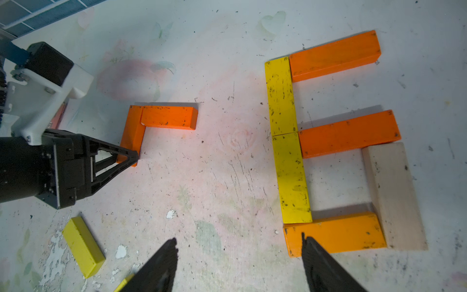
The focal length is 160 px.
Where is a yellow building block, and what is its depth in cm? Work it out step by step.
Location: (282, 118)
Edges: (275, 59), (284, 134)
Span in the image = sqrt((284 - 275)**2 + (134 - 59)**2) = 76 px
Physical span ~ 9.0 cm
Distance = focal length * physical span / span in the image = 160 * 9.0 / 76 = 18.9 cm
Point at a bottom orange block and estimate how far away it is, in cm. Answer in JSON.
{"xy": [352, 232], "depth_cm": 15.6}
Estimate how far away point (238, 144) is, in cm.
21.9
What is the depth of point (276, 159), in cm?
18.7
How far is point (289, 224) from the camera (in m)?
0.18
